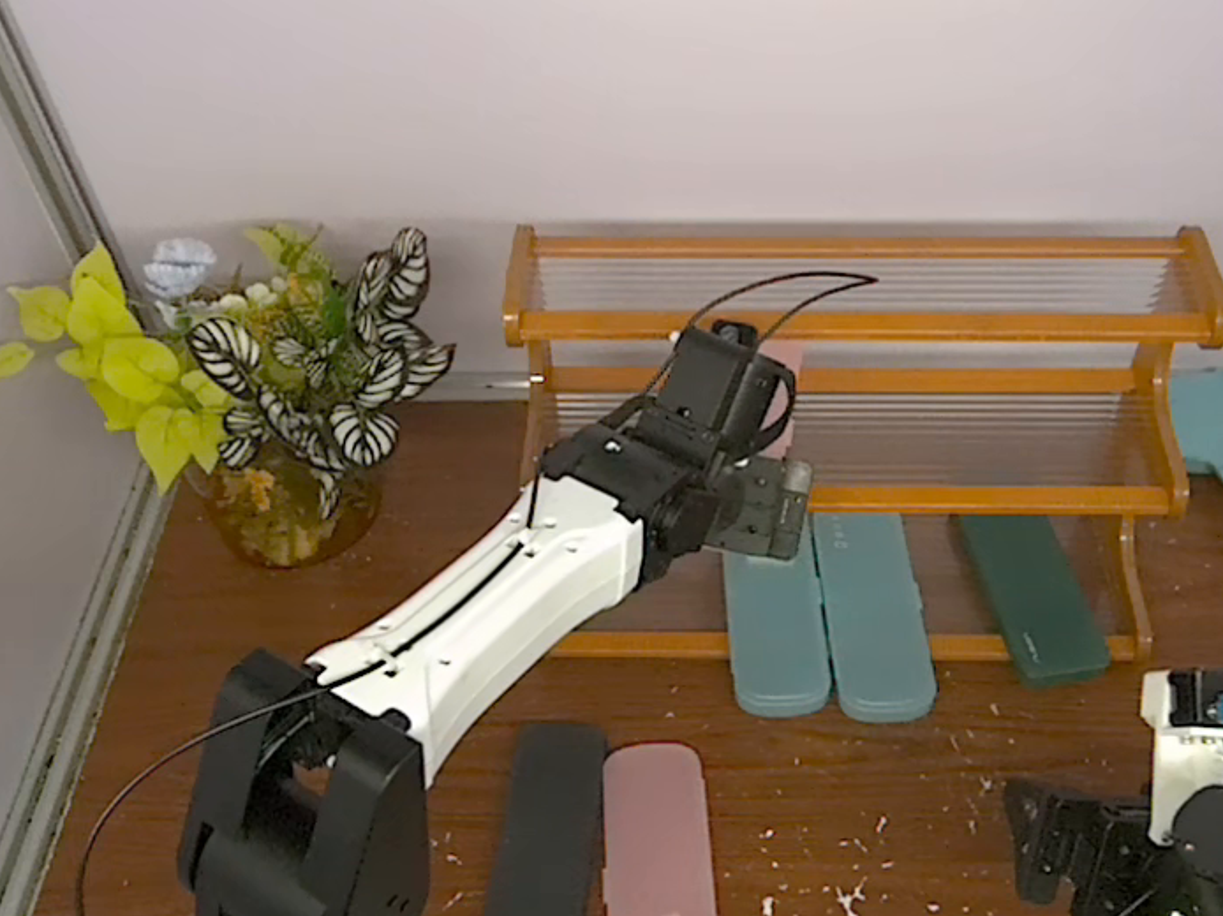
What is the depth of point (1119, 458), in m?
1.071
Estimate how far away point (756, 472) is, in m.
0.836
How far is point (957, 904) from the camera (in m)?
0.910
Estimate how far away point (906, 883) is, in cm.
91.9
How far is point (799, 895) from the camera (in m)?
0.915
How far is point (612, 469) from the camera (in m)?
0.665
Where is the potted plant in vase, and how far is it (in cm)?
(265, 384), 87.9 cm
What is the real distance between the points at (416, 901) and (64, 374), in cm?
56.1
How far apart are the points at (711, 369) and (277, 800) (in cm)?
32.2
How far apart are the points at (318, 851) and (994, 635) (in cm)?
64.4
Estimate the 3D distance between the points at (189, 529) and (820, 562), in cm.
55.4
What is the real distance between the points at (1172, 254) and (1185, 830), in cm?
49.9
